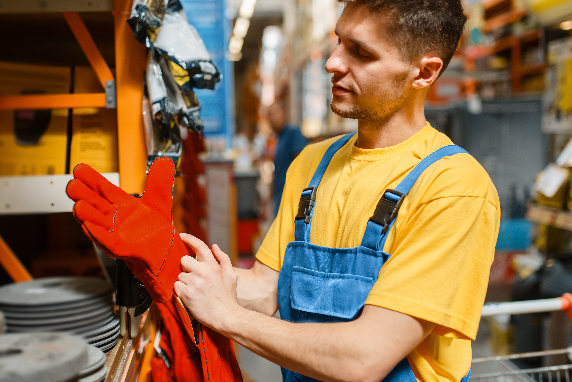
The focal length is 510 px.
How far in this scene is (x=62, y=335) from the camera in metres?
0.90

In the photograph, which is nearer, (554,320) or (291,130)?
(554,320)

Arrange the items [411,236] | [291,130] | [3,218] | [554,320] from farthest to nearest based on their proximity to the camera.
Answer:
[291,130] → [554,320] → [3,218] → [411,236]

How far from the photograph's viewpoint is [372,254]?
4.06 ft

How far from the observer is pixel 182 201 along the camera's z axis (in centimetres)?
304

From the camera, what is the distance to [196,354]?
1.44 m

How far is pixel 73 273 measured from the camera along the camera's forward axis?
7.79ft

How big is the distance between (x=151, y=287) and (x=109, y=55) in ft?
4.93

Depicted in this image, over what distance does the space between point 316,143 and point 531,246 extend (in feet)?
11.6

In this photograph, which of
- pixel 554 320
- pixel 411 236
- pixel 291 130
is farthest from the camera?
pixel 291 130

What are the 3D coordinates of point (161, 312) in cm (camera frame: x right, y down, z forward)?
(-37, 36, 150)

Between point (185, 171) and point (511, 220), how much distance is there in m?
3.51

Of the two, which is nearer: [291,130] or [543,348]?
[543,348]

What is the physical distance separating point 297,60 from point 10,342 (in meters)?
7.76

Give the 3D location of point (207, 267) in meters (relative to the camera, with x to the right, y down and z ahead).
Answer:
(-0.20, 0.19, 1.27)

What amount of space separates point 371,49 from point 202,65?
1.94 ft

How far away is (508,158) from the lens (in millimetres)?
5120

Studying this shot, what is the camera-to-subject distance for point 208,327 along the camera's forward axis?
1297 millimetres

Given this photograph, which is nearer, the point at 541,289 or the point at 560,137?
the point at 541,289

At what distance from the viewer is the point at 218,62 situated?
17.5ft

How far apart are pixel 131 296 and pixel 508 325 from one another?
134 inches

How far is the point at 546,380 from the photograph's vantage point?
11.3 feet

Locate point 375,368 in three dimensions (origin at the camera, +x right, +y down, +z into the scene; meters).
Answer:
(0.18, 0.37, 1.08)
